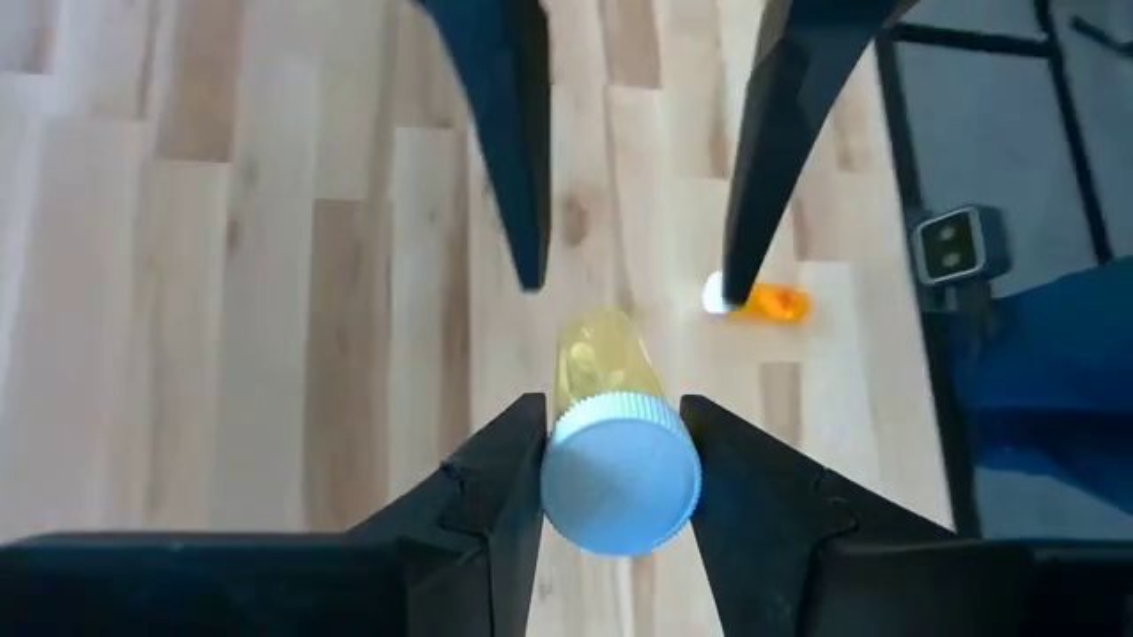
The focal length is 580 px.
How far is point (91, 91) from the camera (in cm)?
30.8
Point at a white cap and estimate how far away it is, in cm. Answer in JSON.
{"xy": [620, 487], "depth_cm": 8.9}
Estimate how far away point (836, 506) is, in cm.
6.5
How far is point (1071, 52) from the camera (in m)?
1.800
